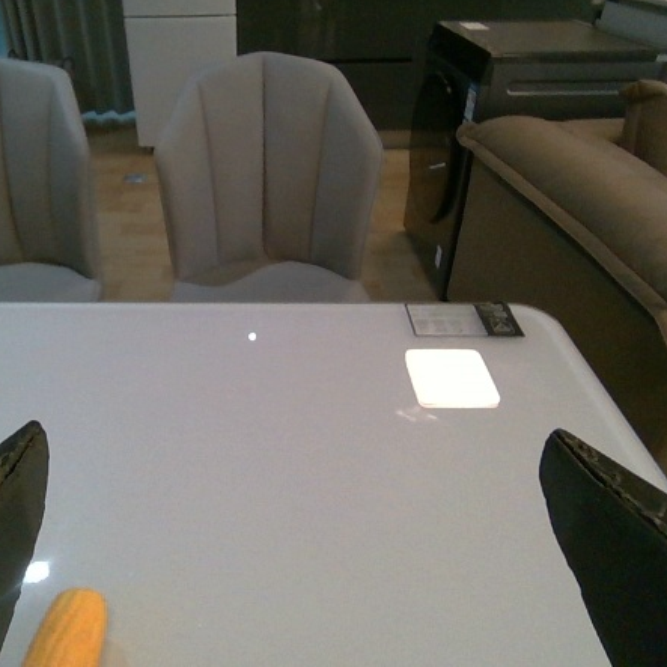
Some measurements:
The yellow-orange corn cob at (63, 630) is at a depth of 382 mm.
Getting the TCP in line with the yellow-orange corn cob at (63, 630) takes 124 mm to the left and 298 mm down.
